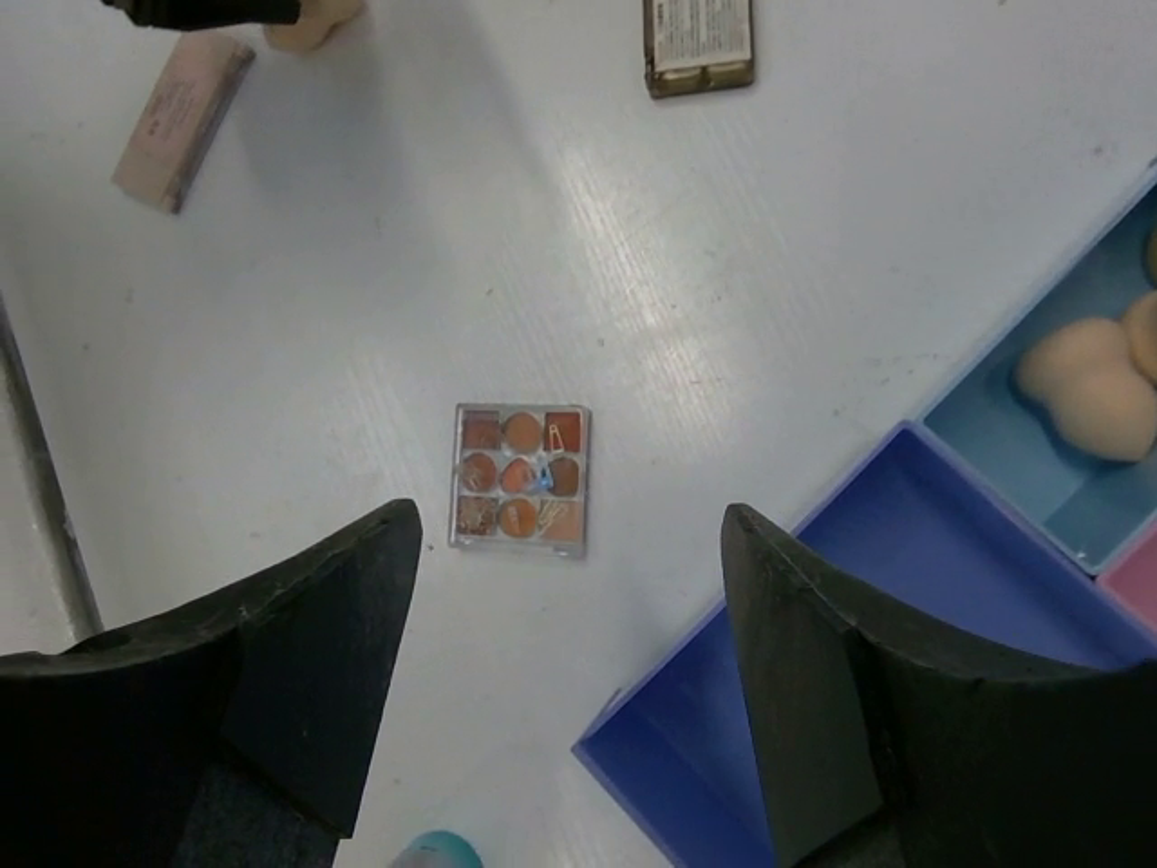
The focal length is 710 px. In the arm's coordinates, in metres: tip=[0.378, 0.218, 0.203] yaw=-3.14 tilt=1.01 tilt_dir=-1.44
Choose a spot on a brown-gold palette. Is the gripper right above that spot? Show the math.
Brown-gold palette: at (519, 452)
Going straight down, the gripper lands at: (661, 519)
Error right in the picture ≈ -0.068 m
Error up in the picture ≈ 0.032 m
Picture right, in the arm's axes = (cos(yaw), sin(yaw)) = (cos(-3.14), sin(-3.14)) = (-1.000, -0.002)
Picture up, in the arm's axes = (-sin(yaw), cos(yaw)) = (0.002, -1.000)
Move = error right × picture right + error up × picture up = -0.068 × (-1.000, -0.002) + 0.032 × (0.002, -1.000) = (0.068, -0.032) m
Target = tip + move = (0.378, 0.218) + (0.068, -0.032) = (0.446, 0.186) m
Distance to move = √(0.068² + (-0.032)²) = 0.075 m
Lined up (within 0.02 m)? 0.075 ≥ 0.02, so no
